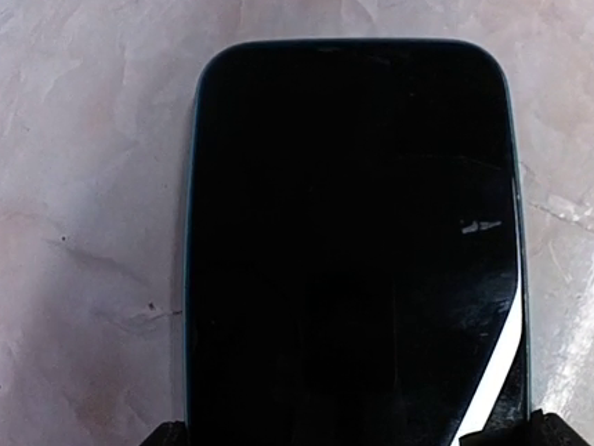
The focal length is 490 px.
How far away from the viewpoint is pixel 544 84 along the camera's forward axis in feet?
0.35

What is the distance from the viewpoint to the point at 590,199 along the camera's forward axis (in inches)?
3.95

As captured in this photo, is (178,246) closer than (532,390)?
No

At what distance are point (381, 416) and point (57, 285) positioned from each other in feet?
0.30

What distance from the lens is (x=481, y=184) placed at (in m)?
0.10

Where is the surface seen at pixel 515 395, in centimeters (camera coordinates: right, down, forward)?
(4.4, 3.6, 8.8)

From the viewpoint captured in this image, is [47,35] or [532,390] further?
[47,35]

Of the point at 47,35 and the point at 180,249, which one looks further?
the point at 47,35

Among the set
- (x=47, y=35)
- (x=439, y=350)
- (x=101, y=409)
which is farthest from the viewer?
(x=47, y=35)

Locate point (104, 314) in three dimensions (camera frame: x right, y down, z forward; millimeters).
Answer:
(-50, 23, 118)

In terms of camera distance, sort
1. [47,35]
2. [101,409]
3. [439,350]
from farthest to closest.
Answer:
1. [47,35]
2. [101,409]
3. [439,350]

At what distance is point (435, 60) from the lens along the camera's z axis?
0.335ft

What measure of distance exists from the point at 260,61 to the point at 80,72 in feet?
0.21

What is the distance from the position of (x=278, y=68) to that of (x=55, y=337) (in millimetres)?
90

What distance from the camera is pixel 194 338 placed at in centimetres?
9.7

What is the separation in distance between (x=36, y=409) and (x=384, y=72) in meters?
0.13

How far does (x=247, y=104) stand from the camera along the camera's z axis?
4.14 inches

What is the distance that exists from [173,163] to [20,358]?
0.07m

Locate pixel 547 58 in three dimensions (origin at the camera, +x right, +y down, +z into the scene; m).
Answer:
(0.064, -0.042, 0.109)

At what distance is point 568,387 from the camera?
0.09 meters

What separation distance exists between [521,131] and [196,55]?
0.09 meters

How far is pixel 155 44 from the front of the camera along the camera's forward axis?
0.431 ft

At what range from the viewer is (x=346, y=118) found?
0.335 feet
